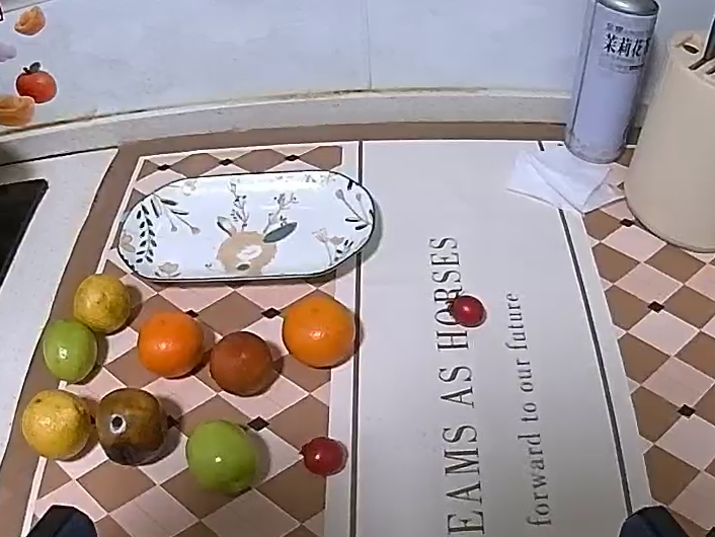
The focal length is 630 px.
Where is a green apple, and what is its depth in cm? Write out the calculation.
Pixel: (223, 455)
Edge pixels: (195, 427), (254, 487)
Apparent size = sqrt((254 - 195)^2 + (487 - 427)^2) = 84 px
Real size: about 6.7 cm
Distance = focal length * real size / apparent size = 630 * 6.7 / 84 = 50.2 cm
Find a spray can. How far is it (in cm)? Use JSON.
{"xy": [611, 65], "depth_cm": 61.5}
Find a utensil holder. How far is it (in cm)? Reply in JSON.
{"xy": [707, 151], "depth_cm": 53.5}
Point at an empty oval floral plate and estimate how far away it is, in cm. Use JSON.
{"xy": [248, 229], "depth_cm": 67.3}
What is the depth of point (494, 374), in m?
0.555
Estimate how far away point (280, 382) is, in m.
0.564
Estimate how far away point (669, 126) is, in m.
0.559
